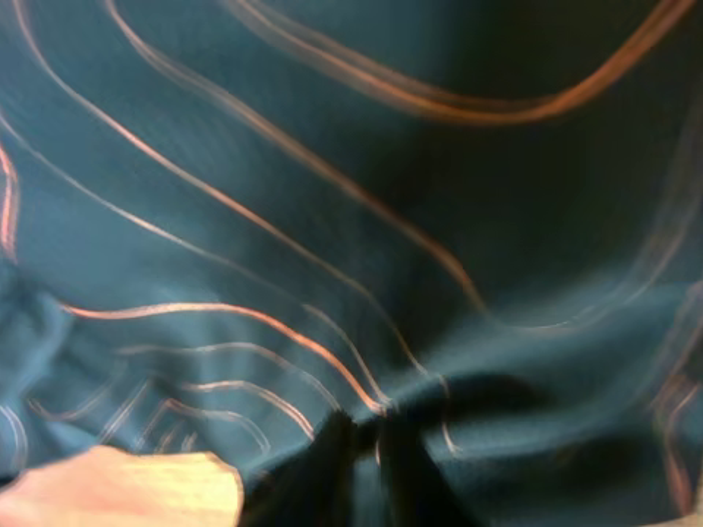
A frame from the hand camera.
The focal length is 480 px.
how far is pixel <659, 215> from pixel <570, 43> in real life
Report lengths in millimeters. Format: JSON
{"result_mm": 44}
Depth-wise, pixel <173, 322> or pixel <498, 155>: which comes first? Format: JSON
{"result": "pixel <498, 155>"}
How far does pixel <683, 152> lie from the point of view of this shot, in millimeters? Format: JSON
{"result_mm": 90}
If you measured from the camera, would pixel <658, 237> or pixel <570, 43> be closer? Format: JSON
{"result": "pixel <570, 43>"}
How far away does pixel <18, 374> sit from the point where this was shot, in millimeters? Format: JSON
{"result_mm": 181}
